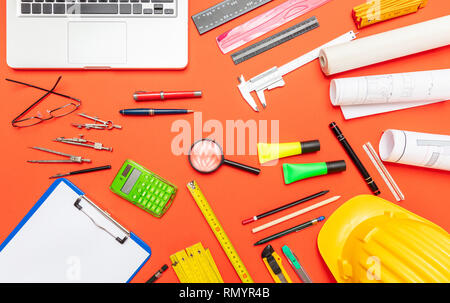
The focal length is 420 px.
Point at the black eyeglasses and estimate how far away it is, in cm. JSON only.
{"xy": [50, 112], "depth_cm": 77.1}
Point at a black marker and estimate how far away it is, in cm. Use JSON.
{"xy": [355, 159], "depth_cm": 77.0}
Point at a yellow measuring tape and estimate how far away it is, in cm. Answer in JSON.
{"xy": [219, 232], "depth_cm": 76.4}
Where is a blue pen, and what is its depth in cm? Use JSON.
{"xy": [153, 112], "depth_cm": 76.0}
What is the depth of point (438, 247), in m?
0.651
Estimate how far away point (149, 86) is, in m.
0.769
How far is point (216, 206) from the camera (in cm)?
77.2
